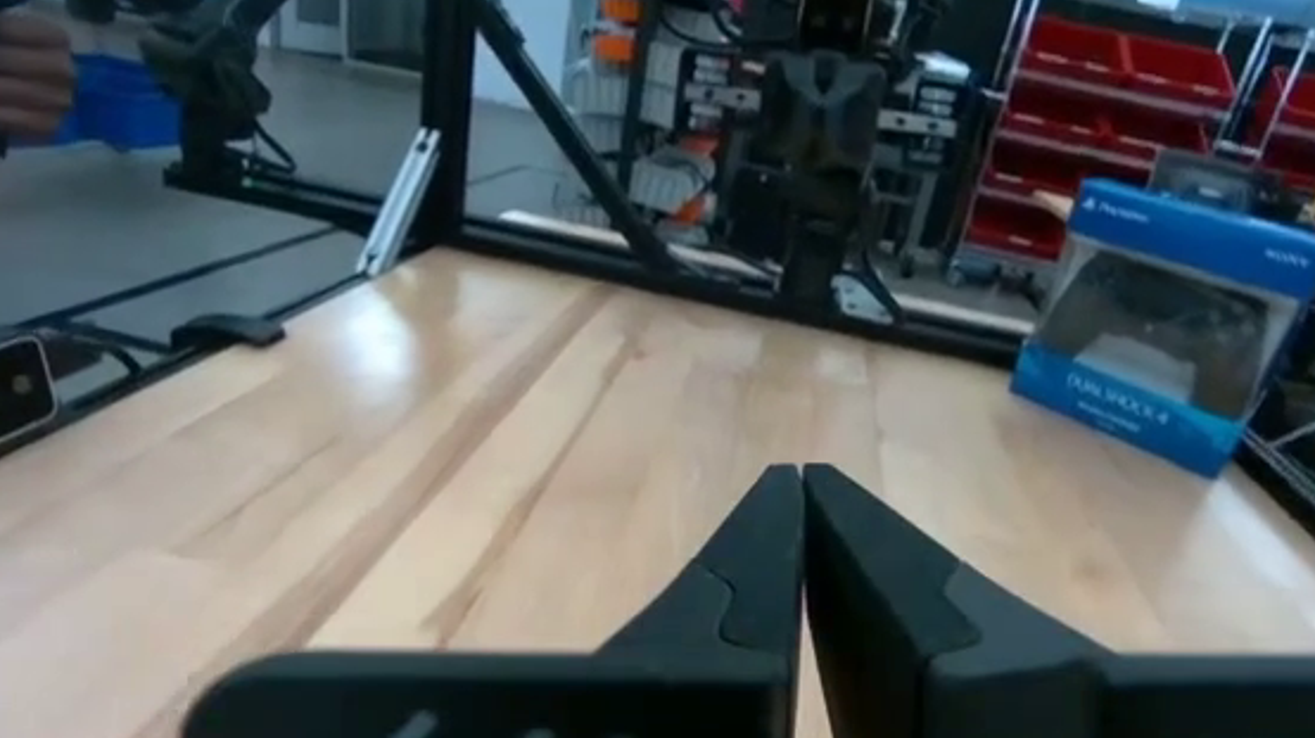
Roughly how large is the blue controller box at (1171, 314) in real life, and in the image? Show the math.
True span ≈ 17.9 cm
Opposite edges: (1126, 439), (1211, 207)
Apparent span = √((1211 − 1126)² + (439 − 207)²) = 247 px
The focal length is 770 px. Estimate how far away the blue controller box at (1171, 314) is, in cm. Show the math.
Depth = focal length × true span ÷ apparent span = 770 × 17.9 ÷ 247 = 55.8 cm
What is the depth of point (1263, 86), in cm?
365.8
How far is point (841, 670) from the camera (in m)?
0.084
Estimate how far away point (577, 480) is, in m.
0.409
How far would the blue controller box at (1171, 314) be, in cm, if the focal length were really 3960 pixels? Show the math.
Depth = focal length × true span ÷ apparent span = 3960 × 17.9 ÷ 247 = 287.0 cm
